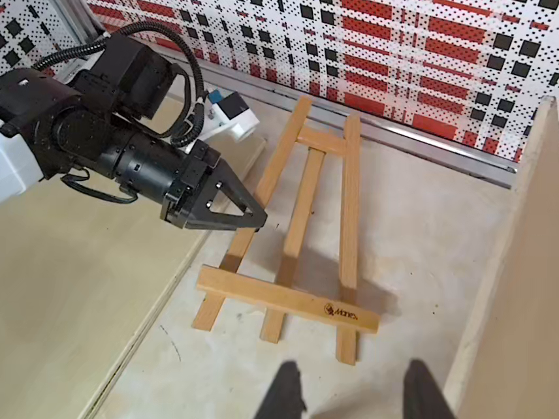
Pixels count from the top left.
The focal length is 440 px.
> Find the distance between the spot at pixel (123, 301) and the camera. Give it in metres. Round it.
0.56 m.
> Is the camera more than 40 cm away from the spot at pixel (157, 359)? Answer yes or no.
Yes.
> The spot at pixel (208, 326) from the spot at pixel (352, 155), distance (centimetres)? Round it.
26 cm.
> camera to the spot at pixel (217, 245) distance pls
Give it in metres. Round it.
0.58 m.
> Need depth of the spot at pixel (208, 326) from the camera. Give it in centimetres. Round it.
53 cm.
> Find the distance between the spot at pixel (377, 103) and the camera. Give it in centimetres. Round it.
66 cm.
